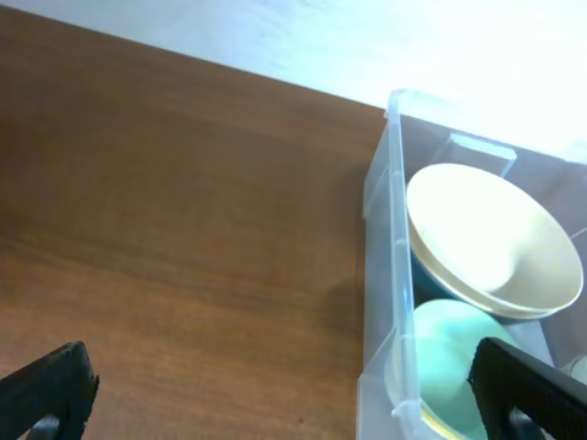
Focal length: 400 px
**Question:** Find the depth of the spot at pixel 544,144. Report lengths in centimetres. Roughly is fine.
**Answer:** The depth is 48 cm.

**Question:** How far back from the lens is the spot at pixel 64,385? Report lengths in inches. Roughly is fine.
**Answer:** 3 in.

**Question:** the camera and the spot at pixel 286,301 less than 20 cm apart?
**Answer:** No

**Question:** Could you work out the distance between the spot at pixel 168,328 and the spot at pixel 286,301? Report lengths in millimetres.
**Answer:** Approximately 118 mm.

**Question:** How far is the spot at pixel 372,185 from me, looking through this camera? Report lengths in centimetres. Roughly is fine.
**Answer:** Depth: 49 cm.

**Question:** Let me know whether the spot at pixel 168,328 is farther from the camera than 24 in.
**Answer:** No

